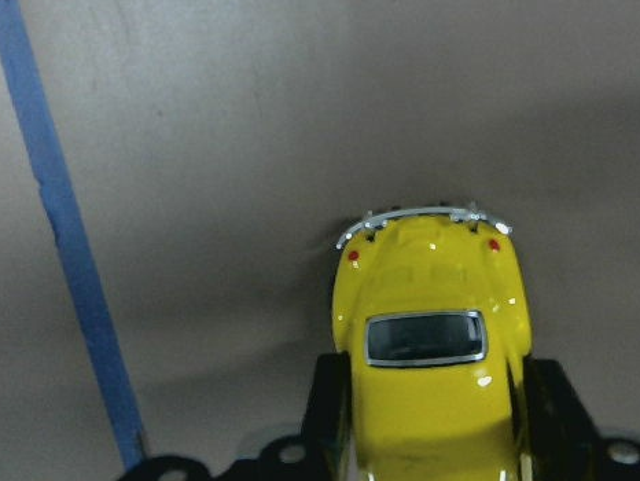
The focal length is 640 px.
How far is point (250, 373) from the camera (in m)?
0.18
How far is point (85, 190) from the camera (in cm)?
17.5
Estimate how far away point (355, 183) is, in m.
0.16
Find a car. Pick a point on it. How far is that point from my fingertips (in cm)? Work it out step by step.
Where the fingertips would meet: pixel (436, 396), depth ≈ 16.0 cm
Car: pixel (430, 312), depth ≈ 13.1 cm
Forward = object depth - fingertip depth = 13.1 - 16.0 = -2.9 cm
Right of the fingertips ≈ -0.3 cm
Down from the fingertips ≈ -2.8 cm
Distance = √(forward² + right² + down²) = √((-2.9)² + (-0.3)² + (-2.8)²) = 4.0 cm
